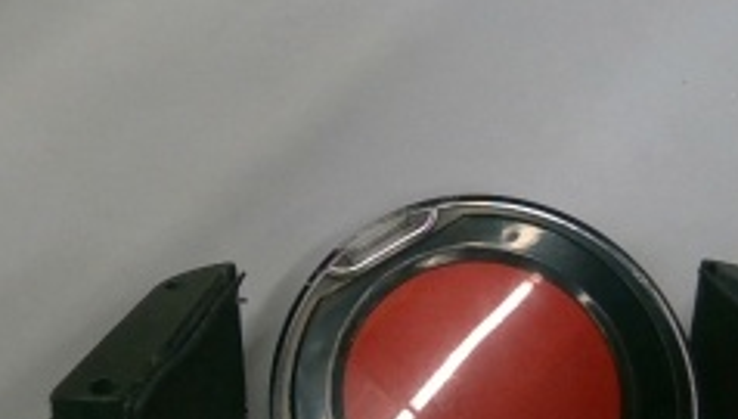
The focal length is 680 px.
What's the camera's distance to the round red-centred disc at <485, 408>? 9.3 cm
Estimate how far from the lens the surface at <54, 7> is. 14.3 cm
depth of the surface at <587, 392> 9.3 cm
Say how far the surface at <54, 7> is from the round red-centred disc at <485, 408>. 11.7 cm
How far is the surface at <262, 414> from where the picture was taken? 9.5 cm
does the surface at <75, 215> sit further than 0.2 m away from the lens No
